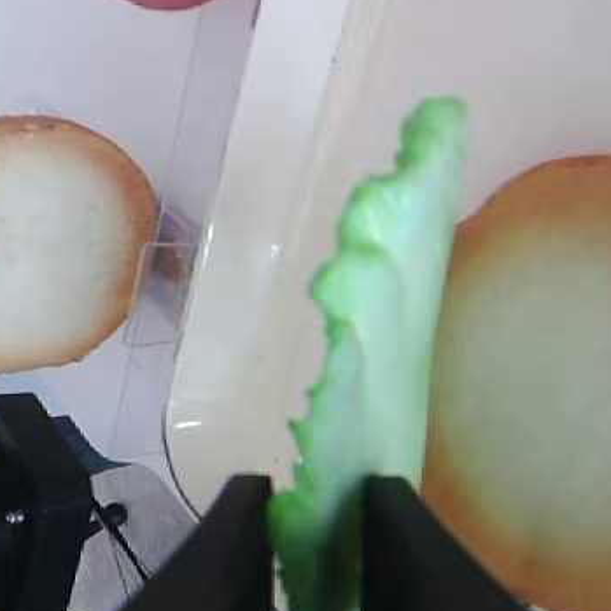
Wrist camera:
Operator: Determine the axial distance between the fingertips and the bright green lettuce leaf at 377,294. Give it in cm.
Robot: Still 0.9 cm.
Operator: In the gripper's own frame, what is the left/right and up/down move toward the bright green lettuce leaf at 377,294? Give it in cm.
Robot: Go 0.9 cm to the right and 3.3 cm up.
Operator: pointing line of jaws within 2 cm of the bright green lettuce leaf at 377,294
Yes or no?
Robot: No
